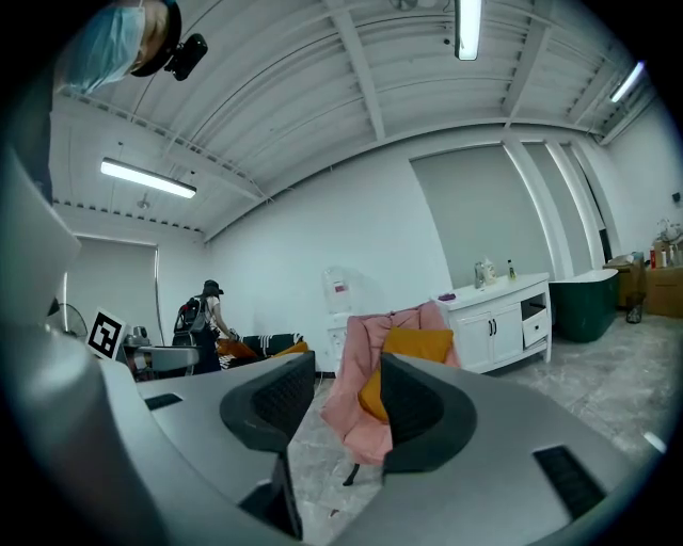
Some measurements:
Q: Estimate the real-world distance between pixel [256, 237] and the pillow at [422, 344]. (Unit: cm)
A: ~264.3 cm
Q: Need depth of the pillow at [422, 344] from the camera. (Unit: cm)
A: ~74.6 cm
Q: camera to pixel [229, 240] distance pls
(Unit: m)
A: ~2.676 m
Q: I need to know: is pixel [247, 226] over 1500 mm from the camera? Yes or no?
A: yes
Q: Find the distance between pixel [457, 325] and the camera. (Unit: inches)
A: ~40.8 in
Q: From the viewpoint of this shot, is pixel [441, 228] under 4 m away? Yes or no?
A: yes
